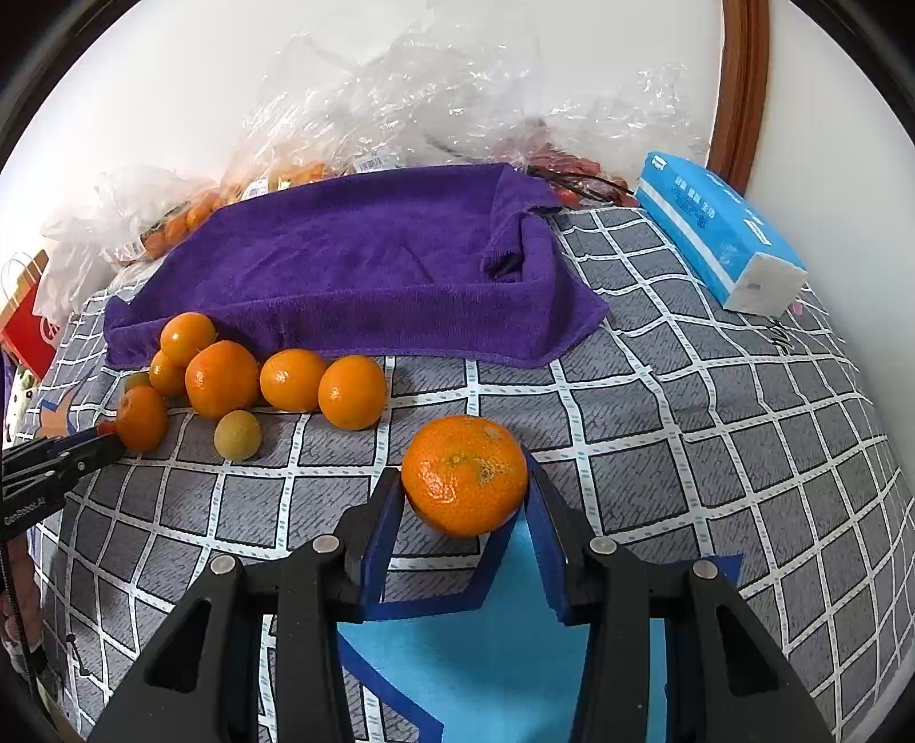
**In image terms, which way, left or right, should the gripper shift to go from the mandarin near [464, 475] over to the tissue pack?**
Right

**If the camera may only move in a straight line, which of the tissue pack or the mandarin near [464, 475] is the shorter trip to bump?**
The mandarin

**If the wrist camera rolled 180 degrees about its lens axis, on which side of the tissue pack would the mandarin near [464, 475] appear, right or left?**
Right

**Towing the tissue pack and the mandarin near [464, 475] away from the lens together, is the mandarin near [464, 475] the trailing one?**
Yes

